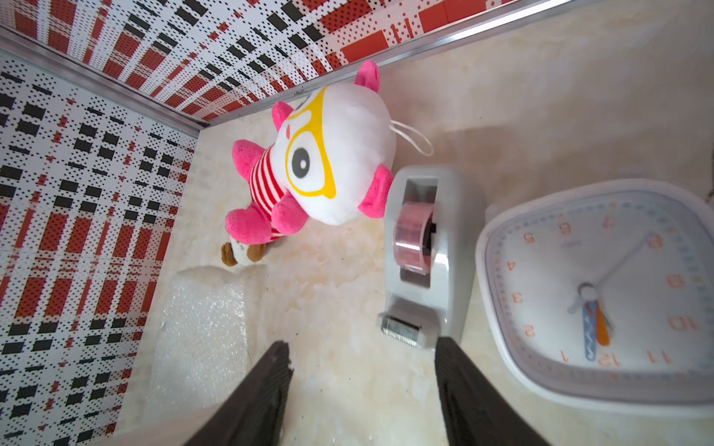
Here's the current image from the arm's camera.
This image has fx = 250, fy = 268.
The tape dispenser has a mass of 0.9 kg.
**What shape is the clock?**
The clock is a square with rounded corners.

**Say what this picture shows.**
The picture shows a gripper's view of a plush toy, a tape dispenser, a clock and a translucent sheet on a pale surface beside patterned panels.

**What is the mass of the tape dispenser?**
The tape dispenser has a mass of 0.9 kg.

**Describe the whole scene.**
A pink and white plush toy, a grey tape dispenser and a white clock sit on a pale surface, with a translucent sheet lying to the left. Perforated panels with a red, black and white pattern stand along the edges of the surface. Two dark gripper fingers reach in from the bottom.

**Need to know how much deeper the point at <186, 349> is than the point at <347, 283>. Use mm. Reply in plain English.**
The point at <186, 349> is farther from the camera than the point at <347, 283> by 163 millimetres.

